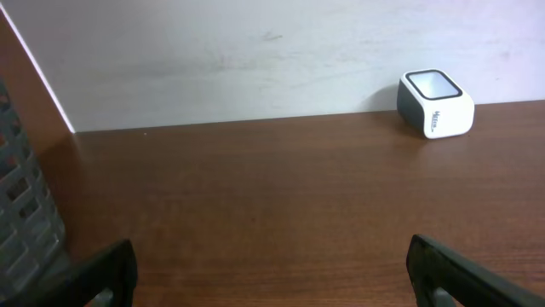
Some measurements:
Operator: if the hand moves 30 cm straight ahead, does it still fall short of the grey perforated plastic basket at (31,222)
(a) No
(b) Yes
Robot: a
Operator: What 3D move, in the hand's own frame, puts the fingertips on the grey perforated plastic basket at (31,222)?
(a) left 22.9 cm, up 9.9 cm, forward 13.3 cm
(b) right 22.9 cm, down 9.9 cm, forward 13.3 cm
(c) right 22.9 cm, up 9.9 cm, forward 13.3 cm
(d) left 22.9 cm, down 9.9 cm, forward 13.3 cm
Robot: d
